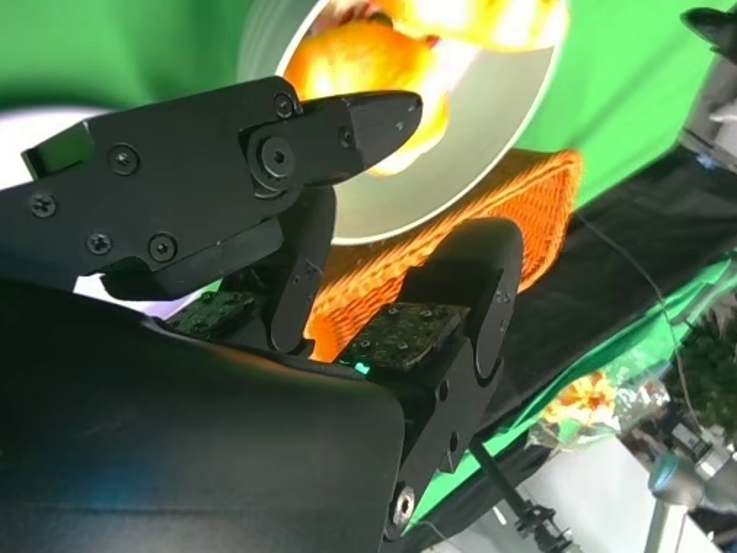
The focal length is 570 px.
point (698, 281) or the bowl at (361, 210) nearer to camera

the bowl at (361, 210)

point (13, 156) or point (672, 476) nearer to camera

point (13, 156)

point (589, 291) or point (370, 253) nearer to camera

point (370, 253)

point (651, 486) or point (356, 277) nearer to camera

point (356, 277)

